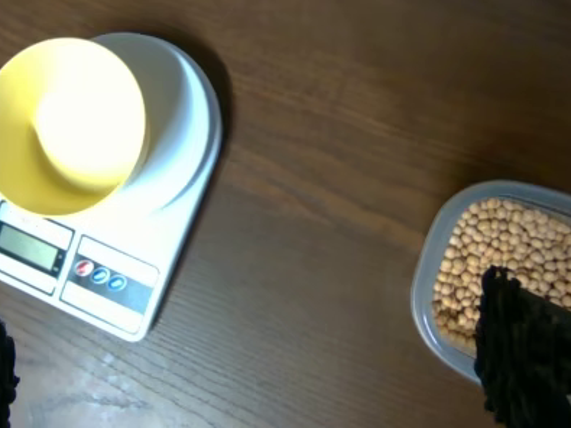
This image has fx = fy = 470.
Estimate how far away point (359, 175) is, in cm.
35.8
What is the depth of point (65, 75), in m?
0.340
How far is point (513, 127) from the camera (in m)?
0.348
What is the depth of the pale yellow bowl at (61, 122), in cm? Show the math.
Actual size ~ 11.4 cm
Opposite edges: (22, 51), (97, 202)
Size in pixels = sqrt((97 - 22)**2 + (202 - 51)**2) = 169 px
Depth = focal length * actual size / size in pixels = 470 * 11.4 / 169 = 31.7 cm
